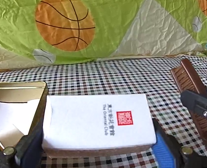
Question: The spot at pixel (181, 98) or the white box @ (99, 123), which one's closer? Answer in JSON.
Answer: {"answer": "white box @ (99, 123)"}

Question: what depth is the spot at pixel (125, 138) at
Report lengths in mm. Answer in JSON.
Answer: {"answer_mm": 91}

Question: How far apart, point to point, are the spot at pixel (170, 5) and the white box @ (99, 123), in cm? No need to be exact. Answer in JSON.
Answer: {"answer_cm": 47}

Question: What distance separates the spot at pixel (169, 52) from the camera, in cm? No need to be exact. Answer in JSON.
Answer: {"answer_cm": 49}

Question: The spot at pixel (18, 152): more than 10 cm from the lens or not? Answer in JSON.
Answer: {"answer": false}

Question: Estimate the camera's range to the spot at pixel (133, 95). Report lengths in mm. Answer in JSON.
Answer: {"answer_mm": 111}

